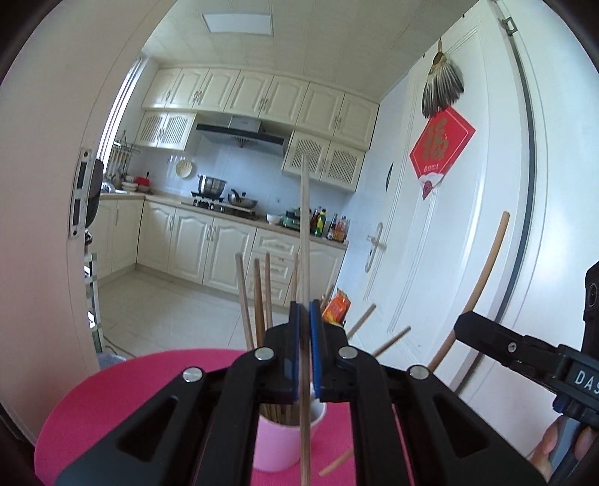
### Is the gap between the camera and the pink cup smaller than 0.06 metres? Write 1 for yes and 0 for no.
0

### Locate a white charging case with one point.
Not in frame

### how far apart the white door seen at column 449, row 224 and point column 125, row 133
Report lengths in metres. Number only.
2.91

